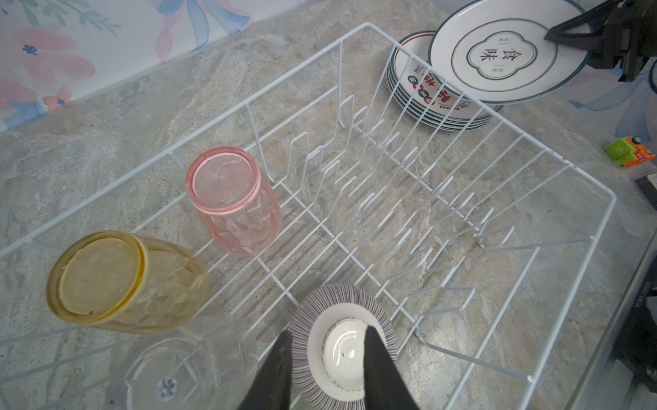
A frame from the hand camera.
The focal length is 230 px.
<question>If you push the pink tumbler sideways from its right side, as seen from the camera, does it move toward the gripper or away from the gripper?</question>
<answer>away from the gripper</answer>
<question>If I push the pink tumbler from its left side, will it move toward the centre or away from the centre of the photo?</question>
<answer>toward the centre</answer>
